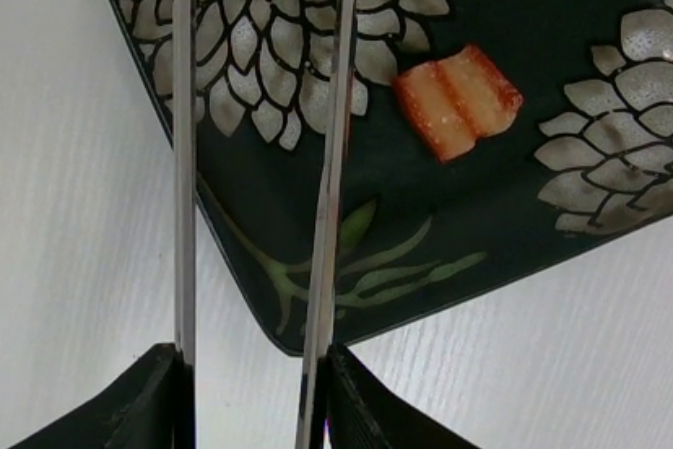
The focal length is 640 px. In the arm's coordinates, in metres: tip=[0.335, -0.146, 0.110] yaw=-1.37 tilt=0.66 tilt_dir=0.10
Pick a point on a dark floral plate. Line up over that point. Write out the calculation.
Dark floral plate: pixel (561, 2)
Where the gripper would land: (233, 292)
Error right in the picture ≈ 0.112 m
Error up in the picture ≈ 0.096 m
Picture right, in the arm's axes = (cos(yaw), sin(yaw)) = (cos(-1.37), sin(-1.37)) = (0.199, -0.980)
Picture up, in the arm's axes = (-sin(yaw), cos(yaw)) = (0.980, 0.199)
Move = error right × picture right + error up × picture up = 0.112 × (0.199, -0.980) + 0.096 × (0.980, 0.199) = (0.116, -0.091) m
Goal = tip + move = (0.335, -0.146) + (0.116, -0.091) = (0.451, -0.237) m
Distance to move = √(0.116² + (-0.091)²) = 0.147 m
Lined up already (within 0.02 m)? 0.147 ≥ 0.02, so no
